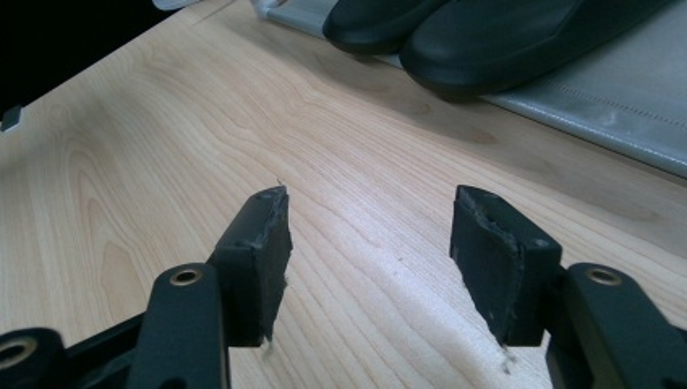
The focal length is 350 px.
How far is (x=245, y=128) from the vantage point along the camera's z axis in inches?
11.09

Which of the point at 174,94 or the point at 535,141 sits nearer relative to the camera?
the point at 535,141

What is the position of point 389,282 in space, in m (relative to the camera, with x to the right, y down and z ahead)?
(0.023, 0.044, 0.176)

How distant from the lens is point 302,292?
18.5cm

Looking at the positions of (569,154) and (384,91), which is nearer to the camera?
(569,154)

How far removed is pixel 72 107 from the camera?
0.393 meters

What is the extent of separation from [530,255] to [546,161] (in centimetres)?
14.8

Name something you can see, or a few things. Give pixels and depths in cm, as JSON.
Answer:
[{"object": "slippers", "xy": [488, 39], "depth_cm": 20.8}]

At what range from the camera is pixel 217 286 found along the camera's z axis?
0.221ft

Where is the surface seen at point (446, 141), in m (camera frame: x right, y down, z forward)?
(0.064, -0.032, 0.219)

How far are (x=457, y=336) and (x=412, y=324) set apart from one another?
2.0 cm

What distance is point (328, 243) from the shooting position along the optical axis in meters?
0.199

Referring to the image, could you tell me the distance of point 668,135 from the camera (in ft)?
0.575

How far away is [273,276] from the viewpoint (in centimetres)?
8.1

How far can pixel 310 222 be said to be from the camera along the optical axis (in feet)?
0.691

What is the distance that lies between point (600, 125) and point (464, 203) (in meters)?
0.147

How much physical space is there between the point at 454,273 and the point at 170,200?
20.2 centimetres
